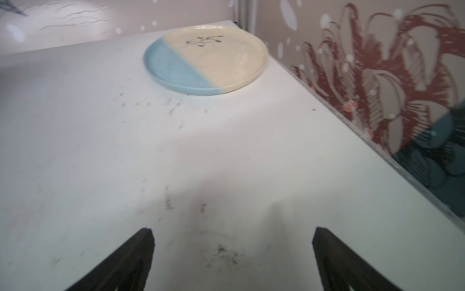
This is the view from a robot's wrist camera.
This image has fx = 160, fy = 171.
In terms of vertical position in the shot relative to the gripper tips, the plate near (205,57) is further up.
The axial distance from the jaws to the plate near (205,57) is 265mm.
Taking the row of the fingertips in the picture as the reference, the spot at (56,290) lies below it.
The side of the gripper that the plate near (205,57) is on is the left.
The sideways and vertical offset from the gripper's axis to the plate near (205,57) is 51mm left and 87mm up.
